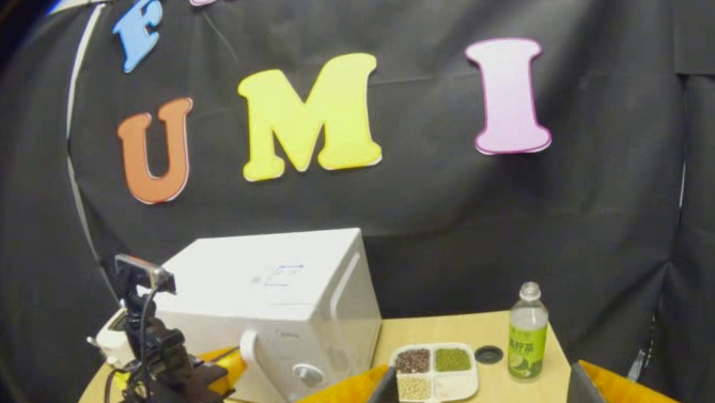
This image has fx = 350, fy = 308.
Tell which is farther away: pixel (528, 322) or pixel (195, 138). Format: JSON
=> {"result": "pixel (195, 138)"}
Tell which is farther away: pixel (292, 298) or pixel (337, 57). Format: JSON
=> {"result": "pixel (337, 57)"}
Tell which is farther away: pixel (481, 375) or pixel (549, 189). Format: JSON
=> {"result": "pixel (549, 189)"}
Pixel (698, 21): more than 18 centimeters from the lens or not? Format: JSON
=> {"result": true}
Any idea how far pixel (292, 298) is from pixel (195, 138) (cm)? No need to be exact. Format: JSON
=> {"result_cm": 61}
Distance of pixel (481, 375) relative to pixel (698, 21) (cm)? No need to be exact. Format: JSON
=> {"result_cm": 100}
